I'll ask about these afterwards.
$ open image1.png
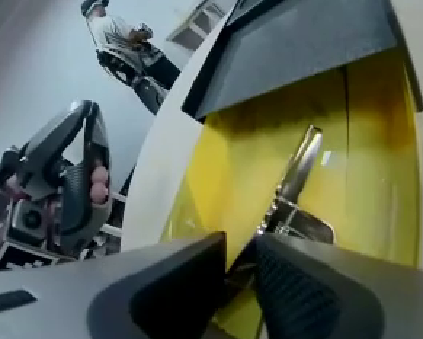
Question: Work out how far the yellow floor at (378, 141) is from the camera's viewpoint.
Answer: Roughly 11.8 centimetres.

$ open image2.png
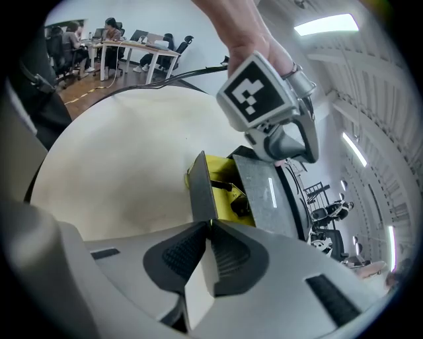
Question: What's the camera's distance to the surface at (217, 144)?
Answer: Roughly 24.1 centimetres.

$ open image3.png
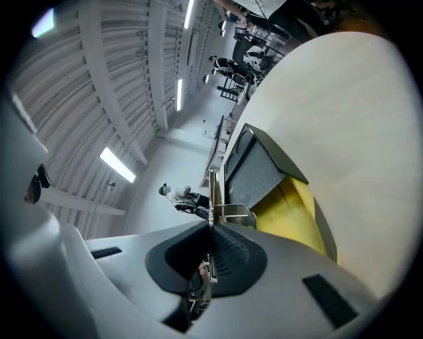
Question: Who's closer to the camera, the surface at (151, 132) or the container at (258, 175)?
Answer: The container at (258, 175).

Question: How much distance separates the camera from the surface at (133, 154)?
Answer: Roughly 243.0 centimetres.

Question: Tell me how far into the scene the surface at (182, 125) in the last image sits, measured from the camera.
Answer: Roughly 407.2 centimetres.

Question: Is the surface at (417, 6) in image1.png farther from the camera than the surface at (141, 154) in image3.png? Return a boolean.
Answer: False

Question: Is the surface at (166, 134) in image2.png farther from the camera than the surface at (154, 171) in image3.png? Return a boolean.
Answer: False

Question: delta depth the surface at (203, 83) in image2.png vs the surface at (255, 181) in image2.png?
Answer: Roughly 208.6 centimetres.

